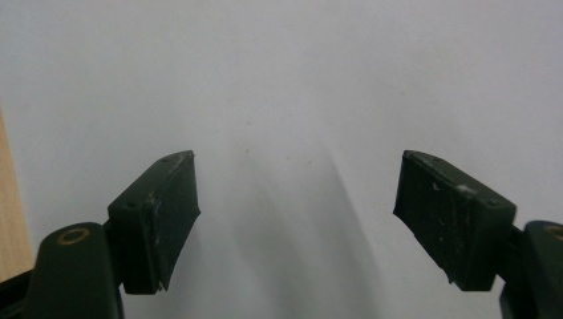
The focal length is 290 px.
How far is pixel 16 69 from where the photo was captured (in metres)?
0.13

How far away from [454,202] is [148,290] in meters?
0.08

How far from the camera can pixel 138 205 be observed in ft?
0.21

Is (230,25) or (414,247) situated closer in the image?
(414,247)

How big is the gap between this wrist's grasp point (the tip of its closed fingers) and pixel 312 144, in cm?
2.9

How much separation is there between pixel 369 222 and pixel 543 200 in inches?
3.69

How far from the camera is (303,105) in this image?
0.14 metres

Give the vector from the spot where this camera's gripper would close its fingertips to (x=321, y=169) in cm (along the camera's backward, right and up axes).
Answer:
(-2.2, 1.0, 0.2)

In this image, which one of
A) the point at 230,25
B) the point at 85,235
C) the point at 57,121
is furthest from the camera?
the point at 230,25

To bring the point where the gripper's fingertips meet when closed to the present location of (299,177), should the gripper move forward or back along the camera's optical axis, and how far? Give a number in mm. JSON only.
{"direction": "forward", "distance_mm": 20}

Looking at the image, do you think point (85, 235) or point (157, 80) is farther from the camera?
point (157, 80)

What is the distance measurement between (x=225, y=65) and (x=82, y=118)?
0.227ft

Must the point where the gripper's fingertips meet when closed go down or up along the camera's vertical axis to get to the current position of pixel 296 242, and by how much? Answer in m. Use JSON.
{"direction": "down", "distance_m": 0.029}

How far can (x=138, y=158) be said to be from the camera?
0.13m

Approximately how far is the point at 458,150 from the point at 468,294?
0.220 feet

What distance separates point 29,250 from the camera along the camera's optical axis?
4.86 inches

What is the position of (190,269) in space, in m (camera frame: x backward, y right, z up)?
(-0.116, -0.036, -0.044)

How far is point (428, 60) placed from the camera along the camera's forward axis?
0.519 feet

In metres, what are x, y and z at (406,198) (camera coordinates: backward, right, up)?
(-0.092, 0.040, -0.013)

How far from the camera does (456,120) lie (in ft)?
0.49

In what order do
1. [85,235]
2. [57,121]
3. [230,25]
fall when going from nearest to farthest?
[85,235] → [57,121] → [230,25]

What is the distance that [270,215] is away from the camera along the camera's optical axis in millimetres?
126

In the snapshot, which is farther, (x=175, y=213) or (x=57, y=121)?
(x=57, y=121)

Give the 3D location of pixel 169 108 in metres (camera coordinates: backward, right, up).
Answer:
(-0.134, -0.052, 0.024)

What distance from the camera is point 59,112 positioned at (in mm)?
129

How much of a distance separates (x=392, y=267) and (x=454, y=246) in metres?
0.06

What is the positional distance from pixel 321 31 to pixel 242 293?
13.4cm
